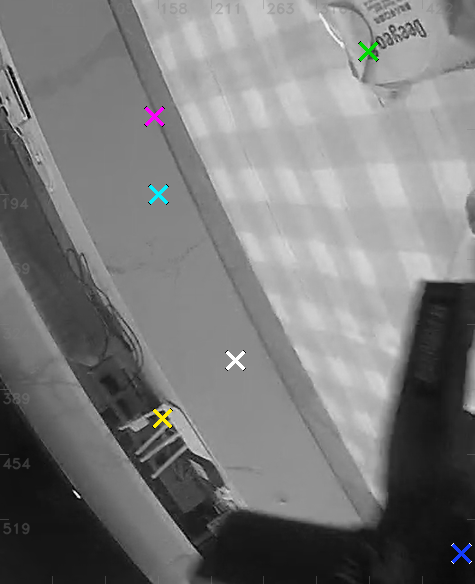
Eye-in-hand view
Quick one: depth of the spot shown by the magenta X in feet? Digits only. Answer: 6
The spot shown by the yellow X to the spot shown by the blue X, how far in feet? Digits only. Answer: 6
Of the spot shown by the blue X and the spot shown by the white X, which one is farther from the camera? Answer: spot shown by the white X
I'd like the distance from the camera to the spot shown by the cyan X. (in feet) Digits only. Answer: 6
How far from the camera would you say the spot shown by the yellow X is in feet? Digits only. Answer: 7
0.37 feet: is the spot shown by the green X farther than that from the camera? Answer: yep
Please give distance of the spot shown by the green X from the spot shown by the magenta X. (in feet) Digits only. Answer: 5
